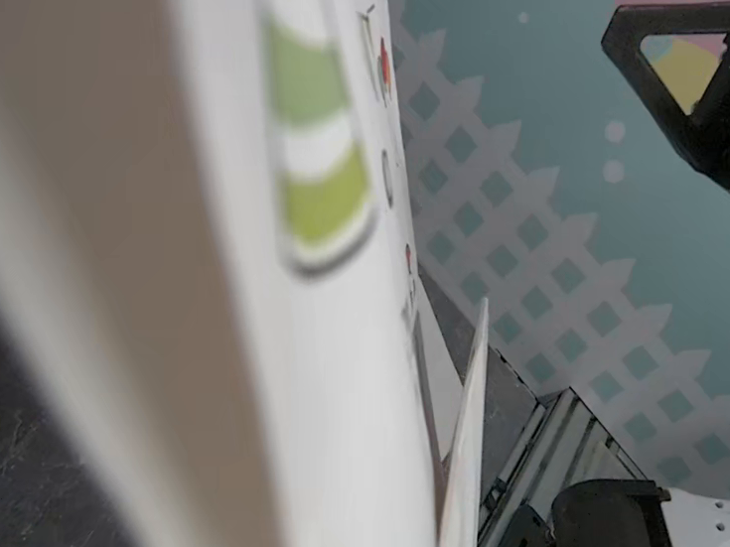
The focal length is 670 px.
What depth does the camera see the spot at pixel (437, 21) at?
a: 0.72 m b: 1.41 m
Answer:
a
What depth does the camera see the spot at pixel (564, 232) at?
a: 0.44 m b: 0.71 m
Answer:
b
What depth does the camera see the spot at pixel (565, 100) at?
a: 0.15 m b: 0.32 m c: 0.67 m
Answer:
c
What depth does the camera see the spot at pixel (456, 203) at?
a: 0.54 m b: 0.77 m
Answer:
b
